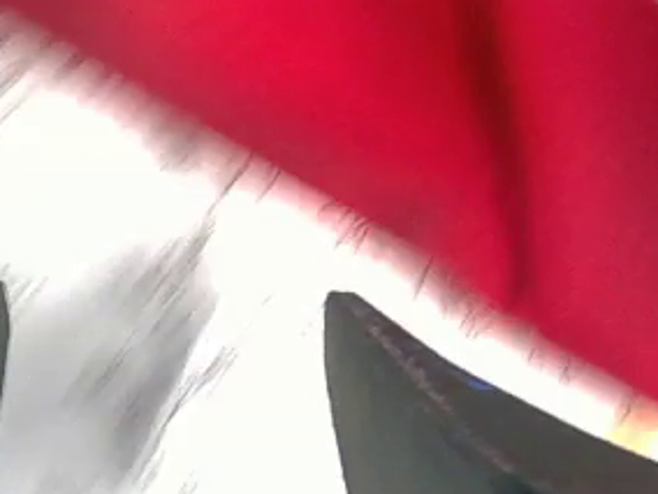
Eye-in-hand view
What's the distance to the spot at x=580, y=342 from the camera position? Estimated at 20.6cm.
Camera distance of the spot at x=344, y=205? Roughly 17.5cm from the viewpoint.
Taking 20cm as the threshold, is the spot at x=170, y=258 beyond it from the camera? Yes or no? No.
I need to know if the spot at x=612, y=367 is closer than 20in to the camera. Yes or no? Yes.
